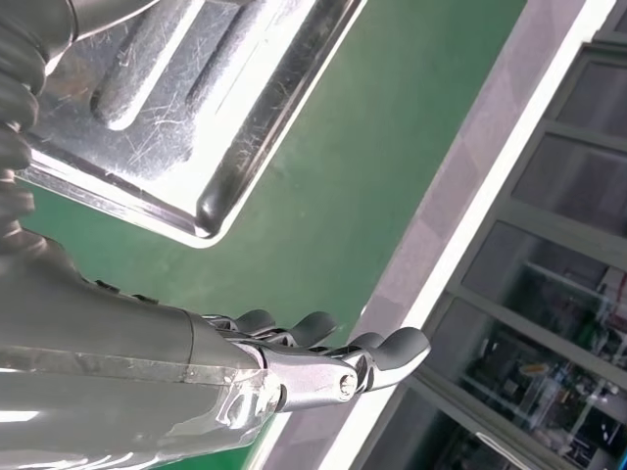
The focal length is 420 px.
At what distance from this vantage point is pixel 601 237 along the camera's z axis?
2333 mm

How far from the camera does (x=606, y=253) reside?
2313 mm

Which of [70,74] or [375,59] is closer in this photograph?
[70,74]

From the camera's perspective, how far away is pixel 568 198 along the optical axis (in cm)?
256.9

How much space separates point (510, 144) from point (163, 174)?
2.648 m

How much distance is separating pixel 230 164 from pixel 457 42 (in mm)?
412

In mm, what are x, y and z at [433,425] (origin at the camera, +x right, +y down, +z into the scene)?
(796, 1262, 2760)

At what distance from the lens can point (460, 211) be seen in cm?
250.9

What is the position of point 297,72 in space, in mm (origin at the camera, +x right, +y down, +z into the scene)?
(-11, -109, 284)

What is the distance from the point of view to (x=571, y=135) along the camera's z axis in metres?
2.535

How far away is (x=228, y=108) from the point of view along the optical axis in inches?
10.49

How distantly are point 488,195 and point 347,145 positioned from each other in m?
2.326

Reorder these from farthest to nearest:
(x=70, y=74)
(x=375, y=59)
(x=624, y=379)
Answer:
(x=624, y=379), (x=375, y=59), (x=70, y=74)

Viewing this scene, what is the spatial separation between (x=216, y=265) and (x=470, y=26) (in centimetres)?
44.6

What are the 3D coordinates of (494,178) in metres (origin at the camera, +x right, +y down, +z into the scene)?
(1.098, -0.342, 2.551)

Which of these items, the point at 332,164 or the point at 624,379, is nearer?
the point at 332,164

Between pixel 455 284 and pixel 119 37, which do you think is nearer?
pixel 119 37

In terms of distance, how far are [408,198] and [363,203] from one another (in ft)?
0.329

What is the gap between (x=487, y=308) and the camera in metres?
2.565

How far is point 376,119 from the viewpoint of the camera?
502 mm

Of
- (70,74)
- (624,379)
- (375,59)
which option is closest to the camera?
(70,74)

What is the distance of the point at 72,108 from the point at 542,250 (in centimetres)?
287.8

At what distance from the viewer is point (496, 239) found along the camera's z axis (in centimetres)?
269.6
